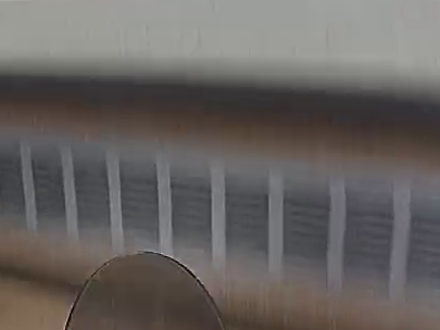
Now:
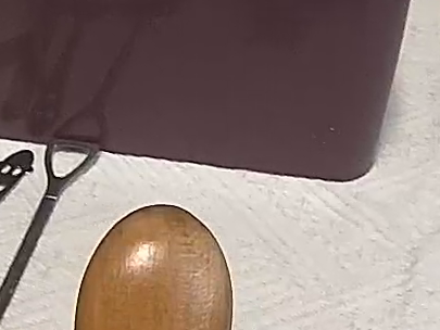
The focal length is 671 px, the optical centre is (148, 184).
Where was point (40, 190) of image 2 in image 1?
out of view
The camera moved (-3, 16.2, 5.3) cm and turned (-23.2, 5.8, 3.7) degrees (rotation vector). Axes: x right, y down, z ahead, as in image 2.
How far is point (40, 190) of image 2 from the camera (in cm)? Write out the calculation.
Same point in image 1: out of view, so can't triangulate
Depth ≈ 27.6 cm
